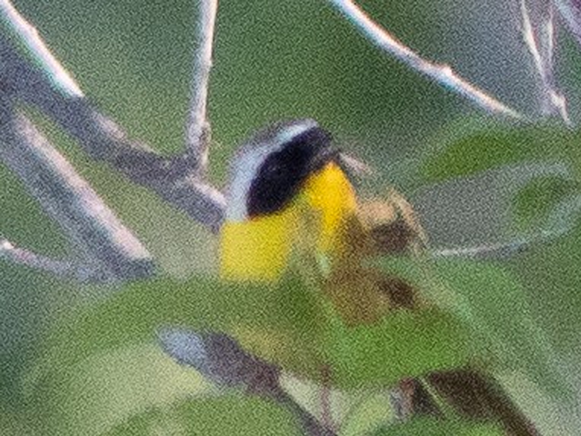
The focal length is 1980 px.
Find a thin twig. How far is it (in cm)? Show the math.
Location: (501, 248)
Endpoints: (435, 255), (568, 231)
Span in the image = sqrt((568 - 435)**2 + (255 - 231)**2) = 135 px
Actual span ~ 2.9 cm
Depth = focal length * actual span / span in the image = 1980 * 2.9 / 135 = 42.5 cm
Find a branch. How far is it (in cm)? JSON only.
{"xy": [265, 386], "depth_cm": 37.6}
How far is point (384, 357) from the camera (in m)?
0.294
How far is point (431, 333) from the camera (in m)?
0.296
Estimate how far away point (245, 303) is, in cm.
28.7
